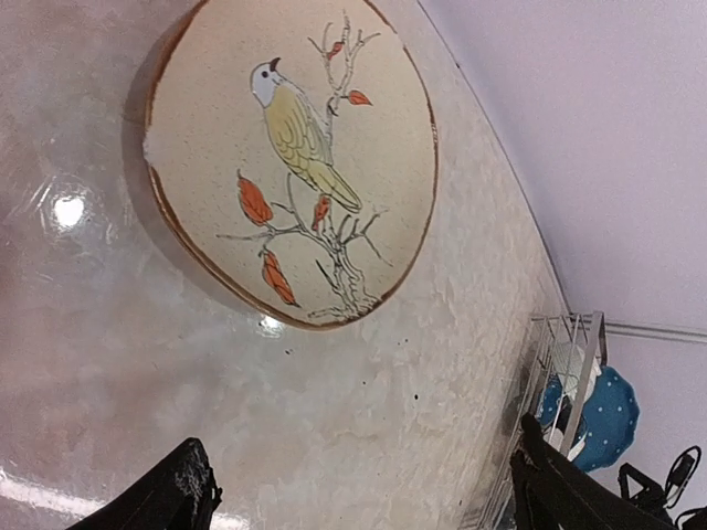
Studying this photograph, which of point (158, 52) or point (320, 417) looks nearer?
point (158, 52)

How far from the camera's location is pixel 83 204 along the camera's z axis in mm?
130

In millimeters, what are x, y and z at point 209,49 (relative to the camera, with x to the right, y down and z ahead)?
(-67, -100, 152)

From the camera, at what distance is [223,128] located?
6.58 inches

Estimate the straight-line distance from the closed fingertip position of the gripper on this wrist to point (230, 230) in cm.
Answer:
11.7

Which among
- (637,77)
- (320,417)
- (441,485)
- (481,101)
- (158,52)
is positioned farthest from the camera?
(481,101)

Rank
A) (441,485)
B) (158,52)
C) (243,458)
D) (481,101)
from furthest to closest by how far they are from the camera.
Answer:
(481,101)
(441,485)
(243,458)
(158,52)

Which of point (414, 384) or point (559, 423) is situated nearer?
point (414, 384)

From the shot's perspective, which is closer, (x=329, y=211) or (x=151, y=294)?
(x=151, y=294)

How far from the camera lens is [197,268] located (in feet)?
0.568

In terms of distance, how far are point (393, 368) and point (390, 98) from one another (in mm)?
197

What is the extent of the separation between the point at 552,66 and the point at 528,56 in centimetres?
2.7

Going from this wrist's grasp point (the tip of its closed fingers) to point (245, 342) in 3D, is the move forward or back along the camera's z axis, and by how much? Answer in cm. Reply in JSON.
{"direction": "forward", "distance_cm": 10.1}

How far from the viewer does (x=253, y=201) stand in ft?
0.602

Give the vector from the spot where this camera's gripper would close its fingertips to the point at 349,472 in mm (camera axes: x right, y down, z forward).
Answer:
(-5, 103, 170)

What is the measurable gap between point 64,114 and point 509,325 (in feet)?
1.667

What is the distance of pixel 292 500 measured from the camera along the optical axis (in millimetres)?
223

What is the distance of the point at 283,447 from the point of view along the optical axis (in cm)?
21.6

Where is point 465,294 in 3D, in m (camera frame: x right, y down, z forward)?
(0.109, 0.028, 0.376)

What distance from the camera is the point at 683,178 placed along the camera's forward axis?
0.356 m

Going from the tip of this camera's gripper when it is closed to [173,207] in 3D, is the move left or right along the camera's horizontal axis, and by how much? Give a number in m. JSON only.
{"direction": "left", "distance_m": 0.073}

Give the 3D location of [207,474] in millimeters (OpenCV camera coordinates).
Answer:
(-41, 58, 92)

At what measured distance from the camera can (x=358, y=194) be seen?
0.776 feet

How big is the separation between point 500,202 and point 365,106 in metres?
0.256

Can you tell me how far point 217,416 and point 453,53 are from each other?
1.296 feet

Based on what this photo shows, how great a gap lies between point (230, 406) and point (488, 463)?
0.456m

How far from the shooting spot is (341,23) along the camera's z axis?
20.8cm
